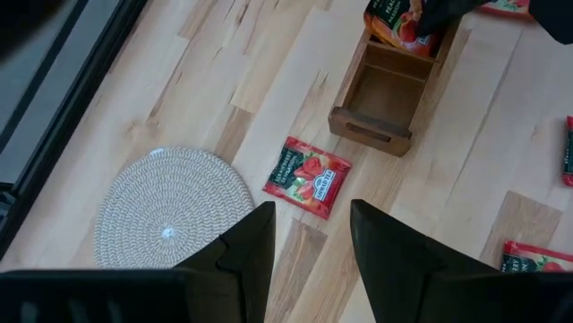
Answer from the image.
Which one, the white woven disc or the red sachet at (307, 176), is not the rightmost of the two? The white woven disc.
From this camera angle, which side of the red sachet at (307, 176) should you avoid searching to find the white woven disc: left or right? Right.
